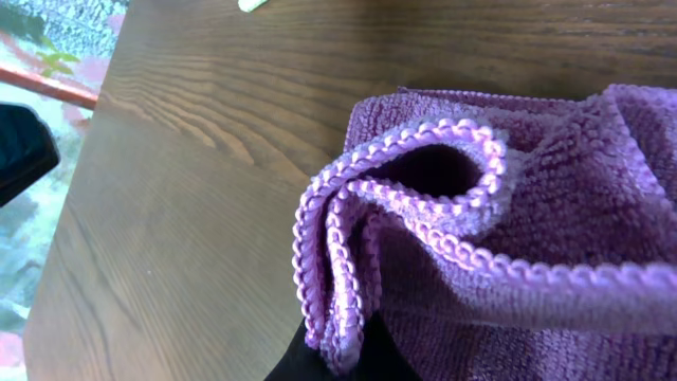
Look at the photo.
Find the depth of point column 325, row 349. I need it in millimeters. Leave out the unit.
65

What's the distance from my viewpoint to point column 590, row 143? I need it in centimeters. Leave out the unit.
9.5

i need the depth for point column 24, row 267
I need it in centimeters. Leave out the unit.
80.5

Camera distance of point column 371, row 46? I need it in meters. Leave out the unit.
0.197

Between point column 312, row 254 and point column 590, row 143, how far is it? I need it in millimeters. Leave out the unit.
83

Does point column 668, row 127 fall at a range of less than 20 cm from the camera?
yes

